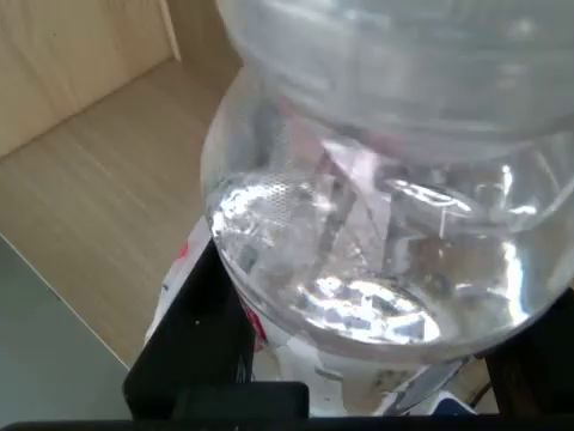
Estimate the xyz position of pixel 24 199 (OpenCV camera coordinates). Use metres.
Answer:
(-0.318, -0.020, 0.500)

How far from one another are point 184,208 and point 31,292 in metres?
0.905

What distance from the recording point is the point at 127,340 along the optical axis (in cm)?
42.0

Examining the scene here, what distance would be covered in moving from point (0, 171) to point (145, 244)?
0.219 metres

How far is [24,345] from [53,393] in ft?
0.513

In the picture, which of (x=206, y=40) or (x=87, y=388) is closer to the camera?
(x=206, y=40)

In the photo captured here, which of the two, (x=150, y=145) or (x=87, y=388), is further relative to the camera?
(x=87, y=388)

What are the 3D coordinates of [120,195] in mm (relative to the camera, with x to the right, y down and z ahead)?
(-206, -25, 503)

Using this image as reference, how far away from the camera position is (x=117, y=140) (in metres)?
0.543

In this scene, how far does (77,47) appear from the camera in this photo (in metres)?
0.506

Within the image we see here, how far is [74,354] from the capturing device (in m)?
1.075

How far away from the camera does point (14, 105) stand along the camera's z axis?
49.8cm

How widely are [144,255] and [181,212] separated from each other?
67 millimetres

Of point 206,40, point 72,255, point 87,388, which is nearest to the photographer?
point 72,255

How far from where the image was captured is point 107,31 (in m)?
0.521

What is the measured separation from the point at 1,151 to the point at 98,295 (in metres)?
0.242

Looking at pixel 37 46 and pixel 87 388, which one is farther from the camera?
pixel 87 388

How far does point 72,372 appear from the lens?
1.056m

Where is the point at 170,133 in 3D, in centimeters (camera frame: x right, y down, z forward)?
(-15.9, -11.4, 55.0)

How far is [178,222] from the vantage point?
486 millimetres

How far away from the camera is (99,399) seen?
3.372 feet

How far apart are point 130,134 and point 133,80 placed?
0.337 ft

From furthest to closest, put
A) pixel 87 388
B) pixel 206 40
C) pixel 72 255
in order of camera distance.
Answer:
pixel 87 388 → pixel 206 40 → pixel 72 255
